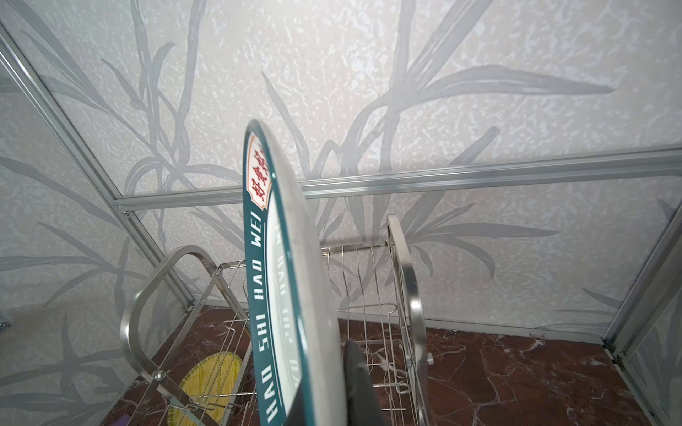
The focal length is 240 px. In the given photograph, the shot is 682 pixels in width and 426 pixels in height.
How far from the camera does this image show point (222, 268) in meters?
0.434

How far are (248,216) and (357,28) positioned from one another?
32.5 cm

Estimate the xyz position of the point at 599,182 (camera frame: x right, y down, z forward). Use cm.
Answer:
(42.8, -4.9, 38.3)

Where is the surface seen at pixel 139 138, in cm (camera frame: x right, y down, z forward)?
(-46.1, -17.2, 57.3)

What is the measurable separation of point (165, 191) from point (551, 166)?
0.827 m

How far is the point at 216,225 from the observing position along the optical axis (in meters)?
0.667

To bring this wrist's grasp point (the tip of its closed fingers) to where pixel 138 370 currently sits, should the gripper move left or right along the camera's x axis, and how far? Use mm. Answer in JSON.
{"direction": "left", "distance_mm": 222}

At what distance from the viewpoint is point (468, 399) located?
0.472 m

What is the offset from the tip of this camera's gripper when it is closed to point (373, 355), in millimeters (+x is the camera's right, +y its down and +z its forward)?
(102, 267, 483)

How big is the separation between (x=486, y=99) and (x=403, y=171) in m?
0.158

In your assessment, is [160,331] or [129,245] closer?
[129,245]

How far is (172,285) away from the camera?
0.837 m

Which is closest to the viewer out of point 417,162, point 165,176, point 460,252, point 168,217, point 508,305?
point 417,162

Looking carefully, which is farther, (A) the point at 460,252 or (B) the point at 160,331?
(B) the point at 160,331

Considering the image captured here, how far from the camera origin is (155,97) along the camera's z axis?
0.507 meters

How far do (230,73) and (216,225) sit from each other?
37.7cm

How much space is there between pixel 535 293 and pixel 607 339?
0.170 m

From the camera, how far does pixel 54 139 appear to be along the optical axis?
1.919 ft

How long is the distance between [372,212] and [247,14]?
39.7 centimetres

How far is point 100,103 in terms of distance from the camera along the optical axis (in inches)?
21.59

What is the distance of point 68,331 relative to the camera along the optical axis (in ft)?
1.970

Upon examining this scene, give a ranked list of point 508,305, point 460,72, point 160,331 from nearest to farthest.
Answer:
point 460,72 < point 508,305 < point 160,331

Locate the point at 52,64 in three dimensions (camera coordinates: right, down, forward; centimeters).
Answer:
(-61.1, -31.1, 52.5)

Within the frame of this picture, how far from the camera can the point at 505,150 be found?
0.395m

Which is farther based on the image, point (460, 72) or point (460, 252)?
point (460, 252)

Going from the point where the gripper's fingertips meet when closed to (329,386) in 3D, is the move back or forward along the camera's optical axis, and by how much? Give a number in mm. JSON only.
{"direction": "back", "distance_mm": 33}

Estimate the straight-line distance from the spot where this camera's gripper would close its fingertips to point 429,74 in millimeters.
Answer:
401
